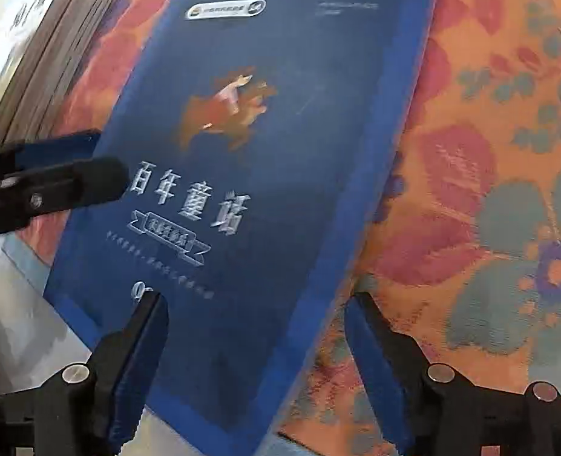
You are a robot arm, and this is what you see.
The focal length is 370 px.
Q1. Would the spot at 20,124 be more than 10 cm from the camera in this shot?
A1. yes

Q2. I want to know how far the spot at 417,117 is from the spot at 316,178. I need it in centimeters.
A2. They're about 4.7 cm apart.

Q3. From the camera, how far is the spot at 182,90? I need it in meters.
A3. Around 0.187 m.

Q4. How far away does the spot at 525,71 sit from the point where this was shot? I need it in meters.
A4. The depth is 0.116 m.

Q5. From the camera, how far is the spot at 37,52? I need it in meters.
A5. The spot at 37,52 sits about 0.228 m away.

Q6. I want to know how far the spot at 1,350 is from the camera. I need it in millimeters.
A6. The depth is 235 mm.

